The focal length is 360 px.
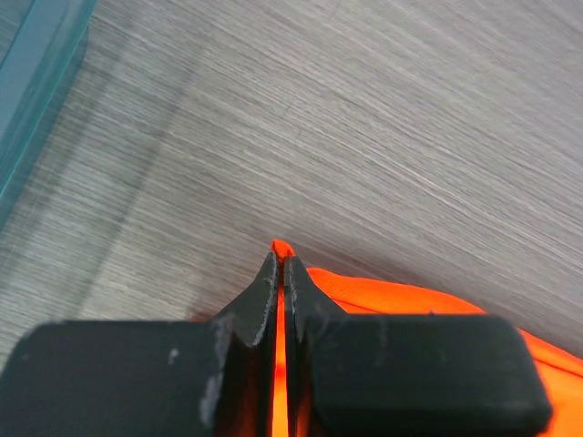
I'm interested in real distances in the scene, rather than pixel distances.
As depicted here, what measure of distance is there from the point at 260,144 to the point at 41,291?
0.144m

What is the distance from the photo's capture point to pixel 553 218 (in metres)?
0.265

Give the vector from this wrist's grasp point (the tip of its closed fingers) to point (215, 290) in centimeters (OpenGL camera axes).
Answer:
(-4.2, -2.3, -6.0)

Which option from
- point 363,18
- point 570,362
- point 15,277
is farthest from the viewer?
point 570,362

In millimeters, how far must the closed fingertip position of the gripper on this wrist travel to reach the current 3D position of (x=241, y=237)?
69

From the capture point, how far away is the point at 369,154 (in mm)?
230

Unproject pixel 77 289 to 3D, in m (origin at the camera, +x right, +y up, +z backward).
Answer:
(-0.116, -0.037, -0.192)

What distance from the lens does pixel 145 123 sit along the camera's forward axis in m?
0.199

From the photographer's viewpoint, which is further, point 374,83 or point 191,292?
point 374,83

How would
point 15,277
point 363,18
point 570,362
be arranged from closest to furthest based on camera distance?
point 15,277
point 363,18
point 570,362

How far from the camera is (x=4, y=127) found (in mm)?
126

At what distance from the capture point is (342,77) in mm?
225

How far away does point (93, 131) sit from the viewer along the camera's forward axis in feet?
0.634

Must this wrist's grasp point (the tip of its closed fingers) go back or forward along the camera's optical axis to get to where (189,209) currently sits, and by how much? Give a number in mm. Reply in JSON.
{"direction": "forward", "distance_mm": 56}

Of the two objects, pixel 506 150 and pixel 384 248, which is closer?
pixel 384 248

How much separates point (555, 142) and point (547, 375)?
0.552 feet

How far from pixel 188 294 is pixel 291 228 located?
0.235ft

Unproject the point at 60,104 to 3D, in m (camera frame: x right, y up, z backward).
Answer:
(-0.123, 0.062, -0.187)

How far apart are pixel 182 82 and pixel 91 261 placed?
11.2 cm

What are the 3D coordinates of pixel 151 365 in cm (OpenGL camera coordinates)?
(-1.2, -1.3, -3.1)

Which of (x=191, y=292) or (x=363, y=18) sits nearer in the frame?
(x=191, y=292)

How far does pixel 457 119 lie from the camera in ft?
0.803

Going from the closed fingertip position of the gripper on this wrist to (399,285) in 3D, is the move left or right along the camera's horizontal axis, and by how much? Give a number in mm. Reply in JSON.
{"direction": "right", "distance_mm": 69}

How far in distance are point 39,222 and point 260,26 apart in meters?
0.167

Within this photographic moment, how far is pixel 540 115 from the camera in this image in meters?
0.261

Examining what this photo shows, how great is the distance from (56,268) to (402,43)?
24.9cm

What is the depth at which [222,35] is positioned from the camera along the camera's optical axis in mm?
208
